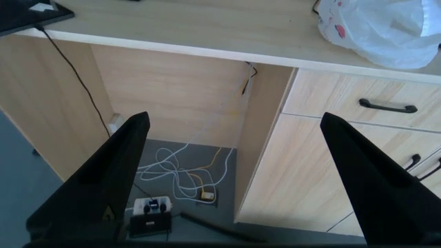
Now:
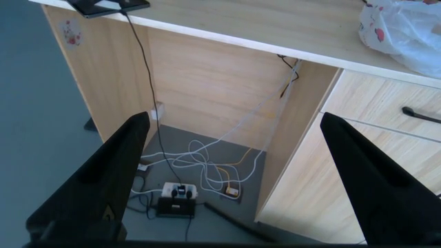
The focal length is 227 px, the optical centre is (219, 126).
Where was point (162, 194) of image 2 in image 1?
[134, 213]
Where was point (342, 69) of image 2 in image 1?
[297, 68]
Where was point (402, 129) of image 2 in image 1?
[361, 120]
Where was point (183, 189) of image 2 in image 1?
[155, 203]
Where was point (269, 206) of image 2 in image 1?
[246, 205]
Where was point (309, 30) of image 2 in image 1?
[259, 28]
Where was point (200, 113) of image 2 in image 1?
[162, 120]
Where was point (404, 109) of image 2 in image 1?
[360, 101]
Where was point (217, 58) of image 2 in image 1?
[170, 61]
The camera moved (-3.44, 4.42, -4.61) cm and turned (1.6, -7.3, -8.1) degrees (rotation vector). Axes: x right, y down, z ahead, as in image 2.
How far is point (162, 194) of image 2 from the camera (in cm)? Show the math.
In image 1: (134, 213)
Lens distortion: small
Without the rotation = (134, 213) rotated by (-1.6, 7.3, 8.1) degrees = (154, 206)
Parallax in y = 206 - 194 = 12 px
Pixels from centre = 206 - 126 = 80 px
Depth = (focal length * move down - pixels from centre * move ahead) / parallax = (227 * 4.42 - 80 * (-4.61)) / 12 = (1003.34 - (-368.8)) / 12 = 1372.14 / 12 = 114.3 cm
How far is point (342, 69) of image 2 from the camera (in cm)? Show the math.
In image 1: (297, 68)
Lens distortion: small
Without the rotation = (297, 68) rotated by (-1.6, 7.3, 8.1) degrees = (338, 86)
Parallax in y = 86 - 69 = 17 px
Pixels from centre = 86 - 126 = -40 px
Depth = (focal length * move down - pixels from centre * move ahead) / parallax = (227 * 4.42 - (-40) * (-4.61)) / 17 = (1003.34 - 184.4) / 17 = 818.94 / 17 = 48.2 cm
